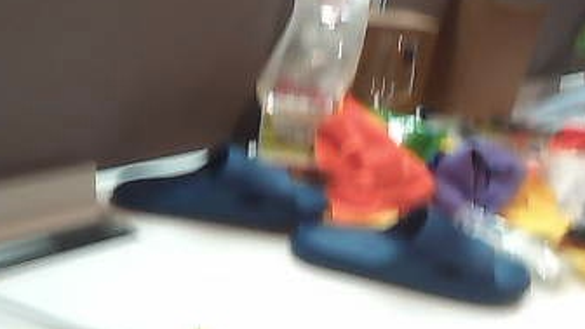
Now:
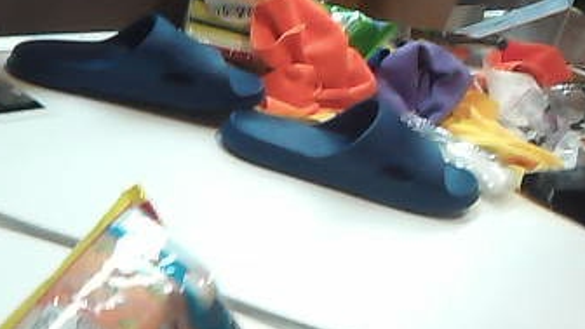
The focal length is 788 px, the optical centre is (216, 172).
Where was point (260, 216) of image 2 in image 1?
[323, 321]
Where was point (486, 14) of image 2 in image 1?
[562, 83]
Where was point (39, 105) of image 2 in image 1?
[137, 229]
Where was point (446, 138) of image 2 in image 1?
[501, 229]
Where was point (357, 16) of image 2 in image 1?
[413, 124]
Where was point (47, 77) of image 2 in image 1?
[143, 204]
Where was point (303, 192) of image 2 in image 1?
[364, 294]
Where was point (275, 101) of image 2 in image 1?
[341, 203]
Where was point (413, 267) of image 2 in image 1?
out of view
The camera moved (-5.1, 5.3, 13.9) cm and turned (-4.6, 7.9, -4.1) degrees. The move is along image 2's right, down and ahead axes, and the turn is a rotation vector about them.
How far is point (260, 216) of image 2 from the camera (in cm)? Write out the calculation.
Same point in image 1: (323, 321)
Lens distortion: small
With the camera's turn undone = (323, 321) rotated by (4.6, -7.9, 4.1) degrees = (205, 259)
Disparity in x = 205 - 260 = -55 px
Pixels from centre = 205 - 216 = -11 px
Depth = (focal length * move right - pixels from centre * move ahead) / disparity = (788 * (-5.1) - (-11) * 13.9) / (-55) = (-4018.8 - (-152.9)) / (-55) = -3865.9 / (-55) = 70.3 cm
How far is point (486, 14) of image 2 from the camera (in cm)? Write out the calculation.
Same point in image 1: (562, 83)
Lens distortion: small
With the camera's turn undone = (562, 83) rotated by (4.6, -7.9, 4.1) degrees = (449, 45)
Disparity in x = 449 - 486 = -37 px
Pixels from centre = 449 - 216 = 233 px
Depth = (focal length * move right - pixels from centre * move ahead) / disparity = (788 * (-5.1) - 233 * 13.9) / (-37) = (-4018.8 - 3238.7) / (-37) = -7257.5 / (-37) = 196.1 cm
